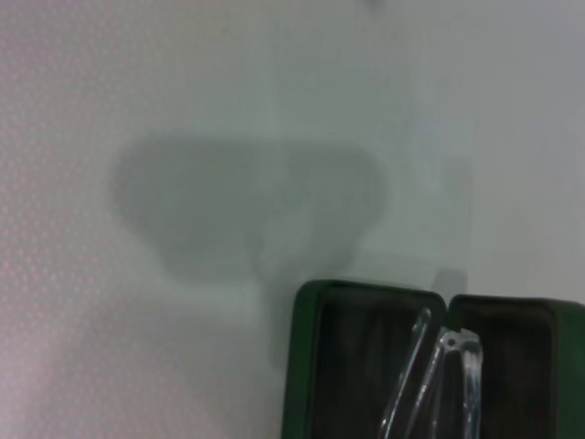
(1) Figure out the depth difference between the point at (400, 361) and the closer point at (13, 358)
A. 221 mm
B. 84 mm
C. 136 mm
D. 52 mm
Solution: D
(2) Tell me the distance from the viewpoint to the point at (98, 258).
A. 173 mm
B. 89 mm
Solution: A
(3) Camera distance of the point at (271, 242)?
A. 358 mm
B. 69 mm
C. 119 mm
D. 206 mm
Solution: D
